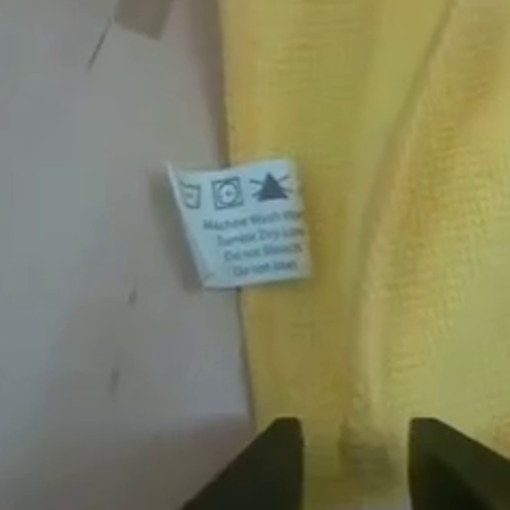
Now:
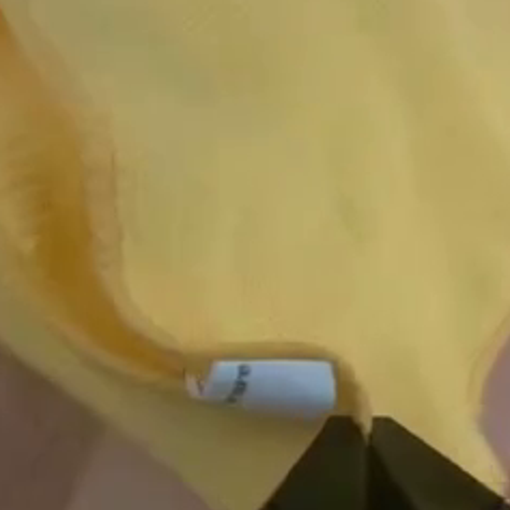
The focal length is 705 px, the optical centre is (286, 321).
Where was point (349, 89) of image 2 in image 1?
out of view
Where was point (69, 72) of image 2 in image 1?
out of view
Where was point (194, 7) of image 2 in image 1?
out of view
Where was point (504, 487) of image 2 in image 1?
out of view
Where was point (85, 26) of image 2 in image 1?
out of view
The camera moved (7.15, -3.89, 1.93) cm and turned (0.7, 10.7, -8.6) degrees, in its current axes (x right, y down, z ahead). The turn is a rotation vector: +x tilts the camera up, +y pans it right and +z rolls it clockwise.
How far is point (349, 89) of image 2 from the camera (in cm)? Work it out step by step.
Match in image 1: out of view, so can't triangulate
Estimated depth: about 18.2 cm
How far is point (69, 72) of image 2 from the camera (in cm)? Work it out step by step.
Match in image 1: out of view, so can't triangulate
Estimated depth: about 14.0 cm
